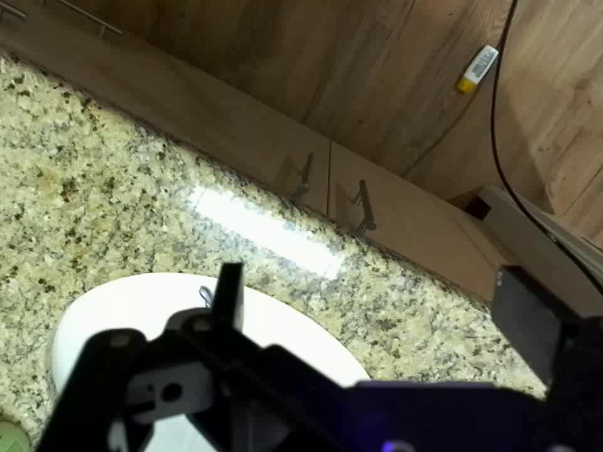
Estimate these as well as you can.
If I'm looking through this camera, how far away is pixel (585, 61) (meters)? About 1.187 m
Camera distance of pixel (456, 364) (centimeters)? About 49.7 cm
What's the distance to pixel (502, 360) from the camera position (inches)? About 19.3 in
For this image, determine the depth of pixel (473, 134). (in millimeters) About 1273 mm
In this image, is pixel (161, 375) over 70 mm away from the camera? Yes
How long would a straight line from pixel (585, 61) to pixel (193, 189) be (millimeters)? About 1164 mm
